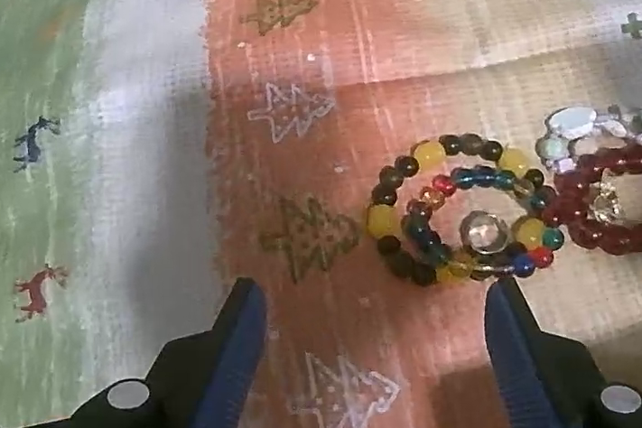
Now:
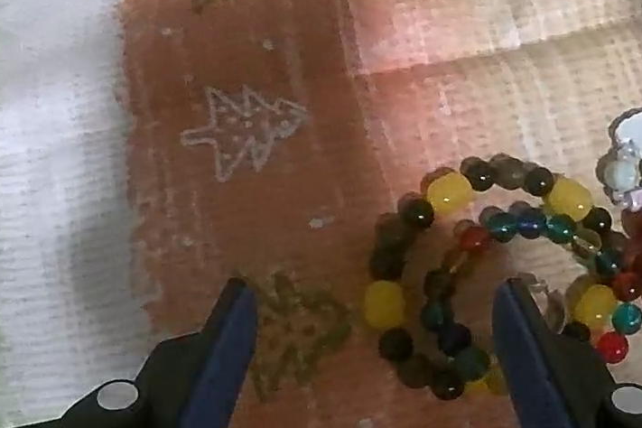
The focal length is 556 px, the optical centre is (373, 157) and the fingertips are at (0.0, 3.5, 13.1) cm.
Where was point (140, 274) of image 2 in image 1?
[214, 197]
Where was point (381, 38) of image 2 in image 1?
[387, 57]
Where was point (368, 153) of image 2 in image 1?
[375, 128]
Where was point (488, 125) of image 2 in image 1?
[458, 113]
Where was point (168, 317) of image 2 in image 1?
[232, 224]
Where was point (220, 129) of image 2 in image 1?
[274, 111]
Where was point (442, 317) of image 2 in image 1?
[421, 227]
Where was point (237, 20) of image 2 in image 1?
[289, 41]
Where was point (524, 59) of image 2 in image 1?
[485, 73]
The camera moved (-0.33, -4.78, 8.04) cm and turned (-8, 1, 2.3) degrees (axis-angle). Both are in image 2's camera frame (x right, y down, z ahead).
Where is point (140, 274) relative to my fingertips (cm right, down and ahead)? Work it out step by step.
Same point in image 1: (214, 197)
Lens distortion: large, but it has little effect on this depth
Corrected for the turn = (214, 197) rotated by (8, -1, -2.3) degrees = (204, 126)
Parallax in y = 126 − 274 = -148 px
Pixels from centre = 126 − 157 = -31 px
Depth = (focal length × move down − pixels from centre × move ahead) ÷ parallax = (556 × (-4.78) − (-31) × 8.04) ÷ (-148) = (-2657.68 − (-249.24)) ÷ (-148) = -2408.44 ÷ (-148) = 16.3 cm
Right of the camera ≈ -7.4 cm
Down from the camera ≈ 3.8 cm
Offset = (right, down, depth) − fingertips = (-7.4, 3.8, 16.3) − (0.0, 3.5, 13.1) = (-7.4, 0.3, 3.2) cm
Between the fingers? no
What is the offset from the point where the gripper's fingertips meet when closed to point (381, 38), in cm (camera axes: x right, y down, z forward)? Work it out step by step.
Same point in image 1: (387, 57)
Lens distortion: small
Corrected for the turn = (387, 57) rotated by (8, -1, -2.3) degrees = (372, -26)
Parallax in y = -26 − 38 = -64 px
Pixels from centre = -26 − 157 = -183 px
Depth = (focal length × move down − pixels from centre × move ahead) ÷ parallax = (556 × (-4.78) − (-183) × 8.04) ÷ (-64) = (-2657.68 − (-1471.32)) ÷ (-64) = -1186.36 ÷ (-64) = 18.5 cm
Right of the camera = (x − centre x) × depth ÷ focal length = (381 − 373) × 18.5 ÷ 556 = 0.3 cm
Down from the camera = (y − centre y) × depth ÷ focal length = (38 − 157) × 18.5 ÷ 556 = -4.0 cm
Offset = (right, down, depth) − fingertips = (0.3, -4.0, 18.5) − (0.0, 3.5, 13.1) = (0.3, -7.5, 5.4) cm
Between the fingers? no
